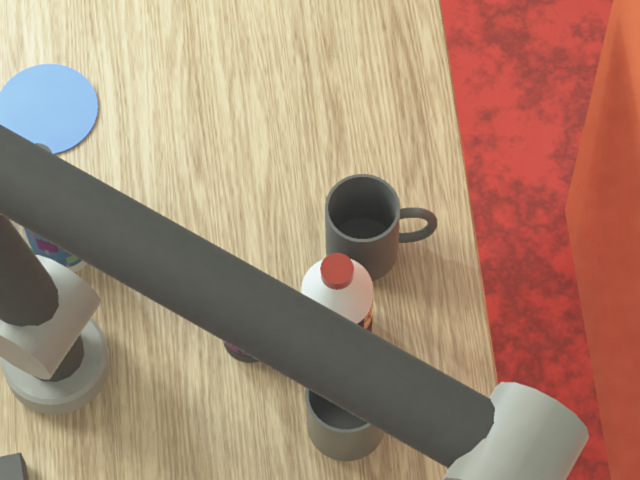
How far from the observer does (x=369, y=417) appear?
1.448 meters

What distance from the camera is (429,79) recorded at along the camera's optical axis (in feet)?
6.691

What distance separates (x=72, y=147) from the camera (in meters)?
2.010

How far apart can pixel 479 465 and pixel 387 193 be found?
529 millimetres

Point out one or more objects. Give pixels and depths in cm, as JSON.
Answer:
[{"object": "coaster", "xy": [49, 106], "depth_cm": 202.8}]

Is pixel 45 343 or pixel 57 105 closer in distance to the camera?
pixel 45 343

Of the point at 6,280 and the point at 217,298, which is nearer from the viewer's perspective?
the point at 217,298

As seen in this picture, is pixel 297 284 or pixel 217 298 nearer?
pixel 217 298

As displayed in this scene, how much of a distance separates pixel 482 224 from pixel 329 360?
1.400 metres

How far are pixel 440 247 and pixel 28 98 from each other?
0.443 meters

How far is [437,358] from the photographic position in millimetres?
1916

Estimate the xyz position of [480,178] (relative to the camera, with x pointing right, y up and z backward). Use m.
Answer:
(0.227, 0.087, -2.849)

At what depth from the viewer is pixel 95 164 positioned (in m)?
2.005

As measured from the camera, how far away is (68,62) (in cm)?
205.3

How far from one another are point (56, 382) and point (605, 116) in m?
0.863

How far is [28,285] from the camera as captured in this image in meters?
1.726

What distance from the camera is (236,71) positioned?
2.046 metres

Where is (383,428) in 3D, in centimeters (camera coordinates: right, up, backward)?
(4.6, -13.6, -144.9)
